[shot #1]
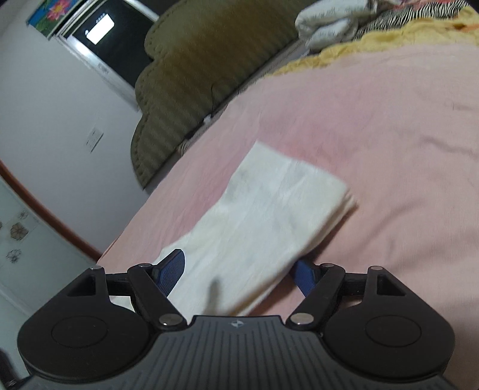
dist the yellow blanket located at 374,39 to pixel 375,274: 18.4 in
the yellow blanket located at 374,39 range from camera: 11.6 in
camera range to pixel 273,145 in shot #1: 11.9 in
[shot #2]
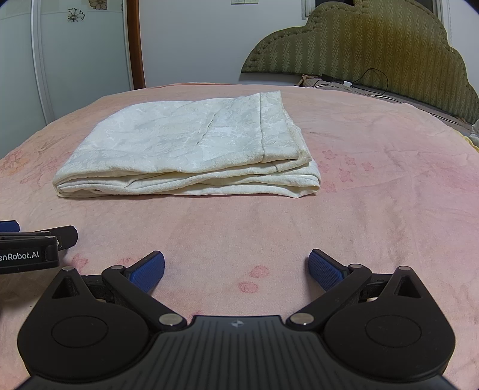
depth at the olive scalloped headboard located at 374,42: 40.0 in
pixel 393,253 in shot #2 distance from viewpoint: 5.5 in
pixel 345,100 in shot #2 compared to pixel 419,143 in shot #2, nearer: Pixel 419,143 in shot #2
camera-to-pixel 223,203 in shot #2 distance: 7.4 in
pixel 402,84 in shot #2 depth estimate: 45.0 in
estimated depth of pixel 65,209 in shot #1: 58.0 in
